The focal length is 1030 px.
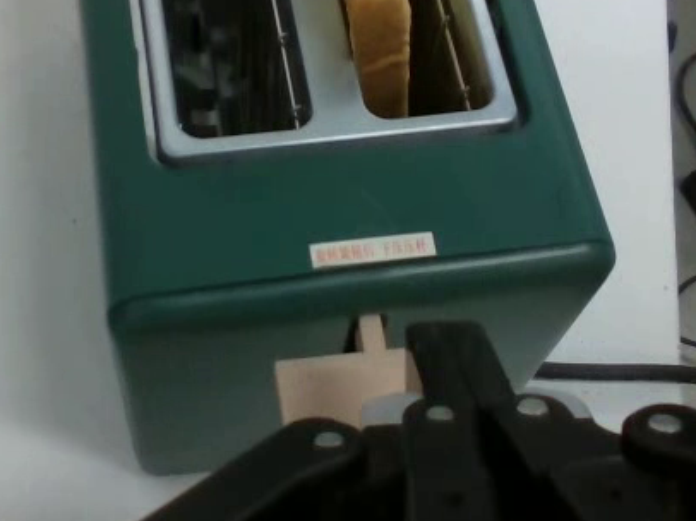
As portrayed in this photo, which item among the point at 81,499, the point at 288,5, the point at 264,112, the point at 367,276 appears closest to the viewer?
the point at 367,276

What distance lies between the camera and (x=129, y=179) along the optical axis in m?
0.252

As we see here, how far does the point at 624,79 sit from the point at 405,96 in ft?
0.724

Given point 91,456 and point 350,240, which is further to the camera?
point 91,456

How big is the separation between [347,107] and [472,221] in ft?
0.145

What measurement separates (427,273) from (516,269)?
0.073 feet

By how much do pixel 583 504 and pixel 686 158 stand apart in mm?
1091

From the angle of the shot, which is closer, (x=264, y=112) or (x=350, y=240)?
(x=350, y=240)

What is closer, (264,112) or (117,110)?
(117,110)

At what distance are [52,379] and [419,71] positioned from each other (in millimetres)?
183

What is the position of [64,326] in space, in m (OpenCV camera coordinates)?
(-0.111, 0.026, 0.400)

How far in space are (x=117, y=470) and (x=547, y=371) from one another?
168mm

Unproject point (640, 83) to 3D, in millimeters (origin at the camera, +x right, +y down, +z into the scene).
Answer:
(131, -80, 480)

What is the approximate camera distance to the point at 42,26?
0.459 meters

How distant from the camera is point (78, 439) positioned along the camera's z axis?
15.02 inches

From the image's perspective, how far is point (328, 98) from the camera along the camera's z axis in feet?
0.876

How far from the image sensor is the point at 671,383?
0.417 metres

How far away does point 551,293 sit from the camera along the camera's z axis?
26.5 cm

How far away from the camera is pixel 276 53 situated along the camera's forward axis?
30.1cm

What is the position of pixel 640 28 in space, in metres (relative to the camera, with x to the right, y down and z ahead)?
(0.135, -0.108, 0.494)

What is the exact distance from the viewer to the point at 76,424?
0.384m

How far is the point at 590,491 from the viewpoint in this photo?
12.3cm

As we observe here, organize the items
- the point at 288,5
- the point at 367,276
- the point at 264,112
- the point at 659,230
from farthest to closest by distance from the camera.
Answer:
the point at 659,230
the point at 264,112
the point at 288,5
the point at 367,276
